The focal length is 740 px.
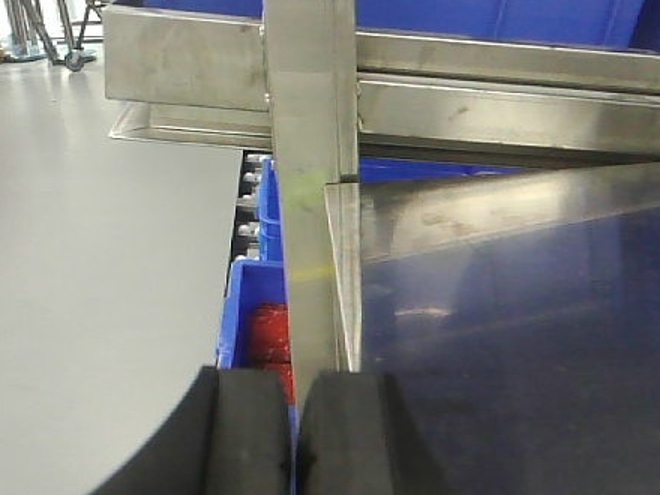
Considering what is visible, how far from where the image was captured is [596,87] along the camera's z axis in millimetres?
605

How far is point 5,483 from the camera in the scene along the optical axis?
1.350 metres

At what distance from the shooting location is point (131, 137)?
617 mm

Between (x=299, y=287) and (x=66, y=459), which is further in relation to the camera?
(x=66, y=459)

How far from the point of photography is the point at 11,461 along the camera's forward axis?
54.74 inches

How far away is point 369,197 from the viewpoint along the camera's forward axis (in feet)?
1.767

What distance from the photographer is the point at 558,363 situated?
1.182ft

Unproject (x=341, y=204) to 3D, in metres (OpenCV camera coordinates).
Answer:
(0.008, -0.031, 0.531)

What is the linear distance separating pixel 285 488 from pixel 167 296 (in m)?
1.721

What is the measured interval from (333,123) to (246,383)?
18.32 inches

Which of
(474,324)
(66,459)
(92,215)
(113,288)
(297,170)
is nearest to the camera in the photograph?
(474,324)

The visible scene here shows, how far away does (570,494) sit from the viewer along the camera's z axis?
0.931 feet

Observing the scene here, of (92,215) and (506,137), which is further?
(92,215)

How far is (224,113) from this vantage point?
59.8 cm

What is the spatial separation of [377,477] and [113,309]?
1699 mm

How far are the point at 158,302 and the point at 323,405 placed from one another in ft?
5.520

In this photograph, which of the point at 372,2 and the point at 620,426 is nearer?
the point at 620,426

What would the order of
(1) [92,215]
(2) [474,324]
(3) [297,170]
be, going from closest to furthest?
1. (2) [474,324]
2. (3) [297,170]
3. (1) [92,215]

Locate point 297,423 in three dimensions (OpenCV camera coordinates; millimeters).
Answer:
(-5, 25, 103)

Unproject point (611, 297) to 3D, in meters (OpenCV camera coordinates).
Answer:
(0.151, 0.027, 0.414)

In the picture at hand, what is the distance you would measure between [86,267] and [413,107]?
4.995 feet

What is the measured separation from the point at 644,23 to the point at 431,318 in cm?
51.2

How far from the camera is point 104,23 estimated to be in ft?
1.855
